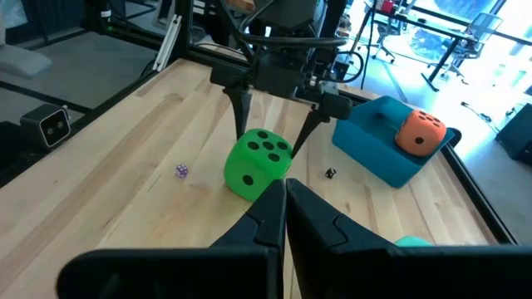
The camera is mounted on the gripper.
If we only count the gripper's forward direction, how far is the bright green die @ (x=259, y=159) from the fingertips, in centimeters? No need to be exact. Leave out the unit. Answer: 23
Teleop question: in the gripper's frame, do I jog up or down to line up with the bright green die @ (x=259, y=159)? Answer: down
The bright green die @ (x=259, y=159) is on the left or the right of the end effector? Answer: left
